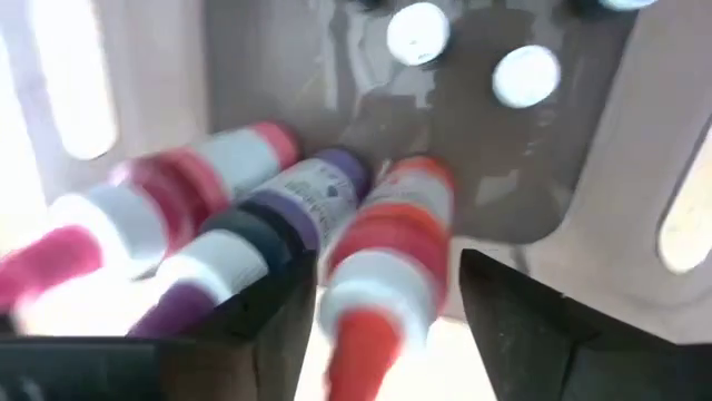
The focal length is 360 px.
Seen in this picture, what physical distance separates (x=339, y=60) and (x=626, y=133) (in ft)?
0.401

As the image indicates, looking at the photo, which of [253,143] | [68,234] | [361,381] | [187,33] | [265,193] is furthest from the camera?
[187,33]

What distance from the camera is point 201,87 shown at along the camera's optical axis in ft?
0.593

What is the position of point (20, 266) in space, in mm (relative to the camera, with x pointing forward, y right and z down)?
(83, -78, 14)

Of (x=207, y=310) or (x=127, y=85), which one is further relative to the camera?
(x=127, y=85)

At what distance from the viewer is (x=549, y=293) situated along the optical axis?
76 mm

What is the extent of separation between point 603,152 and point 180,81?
0.199 metres

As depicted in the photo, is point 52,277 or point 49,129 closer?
point 52,277

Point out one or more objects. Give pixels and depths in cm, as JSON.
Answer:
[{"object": "orange-capped food coloring bottle", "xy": [384, 262], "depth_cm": 8.6}]

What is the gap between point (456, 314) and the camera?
0.625 feet

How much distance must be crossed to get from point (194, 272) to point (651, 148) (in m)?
0.172

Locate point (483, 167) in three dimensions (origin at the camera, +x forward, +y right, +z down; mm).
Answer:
(161, 55, -16)

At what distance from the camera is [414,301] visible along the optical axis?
8.0cm

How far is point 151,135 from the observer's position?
19.9 centimetres

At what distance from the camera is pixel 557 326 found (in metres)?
0.063

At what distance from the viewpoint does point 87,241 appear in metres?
0.091

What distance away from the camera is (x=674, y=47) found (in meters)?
0.130

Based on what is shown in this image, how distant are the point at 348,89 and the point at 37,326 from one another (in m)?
0.328
